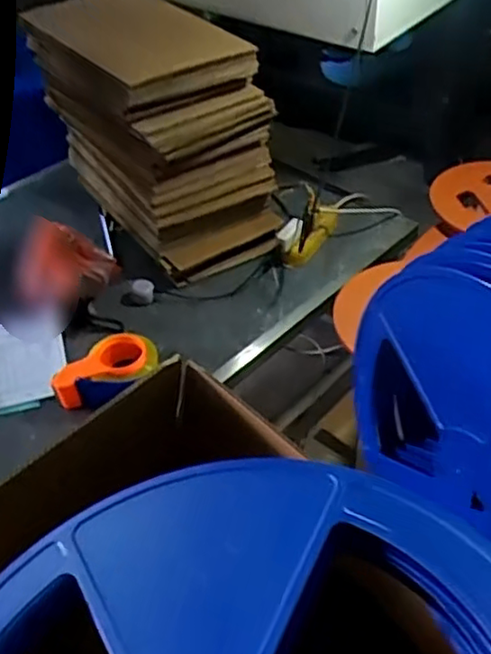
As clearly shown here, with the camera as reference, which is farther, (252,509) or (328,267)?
(328,267)

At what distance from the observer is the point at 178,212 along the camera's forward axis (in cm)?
123.3

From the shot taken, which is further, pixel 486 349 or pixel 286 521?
pixel 486 349

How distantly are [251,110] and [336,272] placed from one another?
0.361 metres

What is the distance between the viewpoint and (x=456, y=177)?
1.311 meters

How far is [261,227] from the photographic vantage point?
1.353 m

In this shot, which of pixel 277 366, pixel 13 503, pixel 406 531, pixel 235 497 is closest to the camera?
pixel 406 531

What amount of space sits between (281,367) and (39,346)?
80.0 centimetres

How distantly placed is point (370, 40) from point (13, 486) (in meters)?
0.906

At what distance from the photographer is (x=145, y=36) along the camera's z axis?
1250mm

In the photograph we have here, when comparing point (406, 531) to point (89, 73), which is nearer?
point (406, 531)

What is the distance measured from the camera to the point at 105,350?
107.7cm

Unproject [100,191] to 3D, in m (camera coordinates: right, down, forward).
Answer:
(-0.302, -0.282, 1.408)

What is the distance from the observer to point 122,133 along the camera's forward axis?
117.1 cm

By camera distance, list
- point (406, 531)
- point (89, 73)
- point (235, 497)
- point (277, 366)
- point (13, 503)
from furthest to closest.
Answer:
1. point (277, 366)
2. point (89, 73)
3. point (13, 503)
4. point (235, 497)
5. point (406, 531)

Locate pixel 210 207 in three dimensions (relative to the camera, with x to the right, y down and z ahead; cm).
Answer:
(-6.6, -22.6, 127.3)

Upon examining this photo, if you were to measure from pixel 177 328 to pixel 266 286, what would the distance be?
185 mm

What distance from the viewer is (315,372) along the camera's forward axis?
180.0 cm

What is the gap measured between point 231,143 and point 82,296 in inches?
15.37

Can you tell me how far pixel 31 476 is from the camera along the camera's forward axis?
0.764 metres

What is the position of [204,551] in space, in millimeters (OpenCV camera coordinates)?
(-21, 114, 336)

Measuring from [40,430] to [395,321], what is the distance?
29.26 inches

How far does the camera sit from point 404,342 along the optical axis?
468mm
